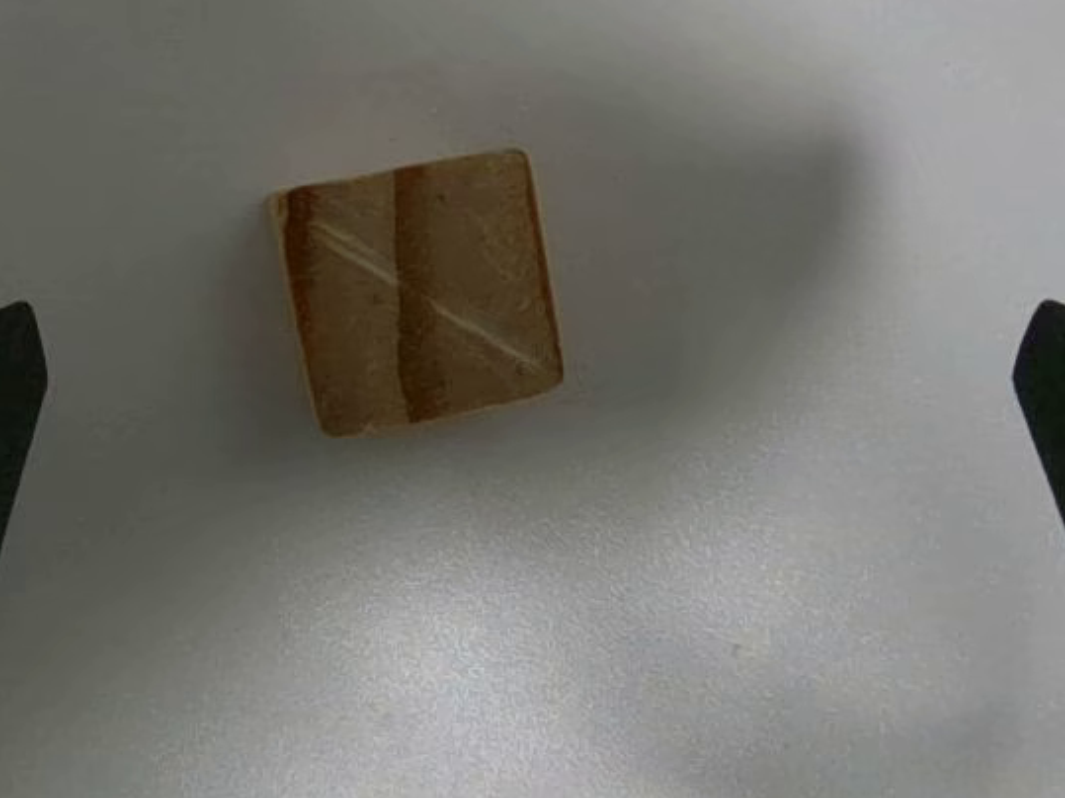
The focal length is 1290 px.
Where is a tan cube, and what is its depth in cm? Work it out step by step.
Location: (409, 239)
Endpoints: (295, 317), (545, 269)
Apparent span = sqrt((545 - 295)**2 + (317 - 269)**2) = 255 px
Real span ~ 2.8 cm
Depth = focal length * real span / apparent span = 1290 * 2.8 / 255 = 14.2 cm
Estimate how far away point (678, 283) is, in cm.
16.4
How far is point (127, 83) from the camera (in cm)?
14.8
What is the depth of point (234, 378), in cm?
15.5
